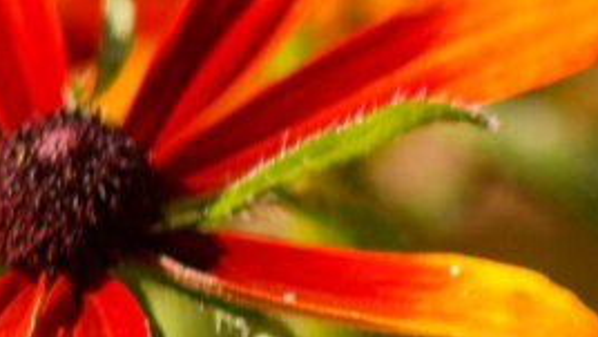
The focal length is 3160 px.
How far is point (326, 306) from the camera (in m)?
0.239
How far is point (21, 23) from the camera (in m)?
0.272
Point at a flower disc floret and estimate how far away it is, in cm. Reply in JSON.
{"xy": [68, 197], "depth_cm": 25.2}
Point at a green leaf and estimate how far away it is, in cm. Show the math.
Pixel: (324, 155)
Edges: (168, 219), (478, 110)
Apparent span = √((478 − 168)² + (219 − 110)²) = 329 px
Real span ≈ 2.6 cm
Depth = focal length × real span ÷ apparent span = 3160 × 2.6 ÷ 329 = 25.0 cm
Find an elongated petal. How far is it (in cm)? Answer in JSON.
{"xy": [483, 43], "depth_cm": 25.5}
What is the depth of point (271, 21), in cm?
26.7
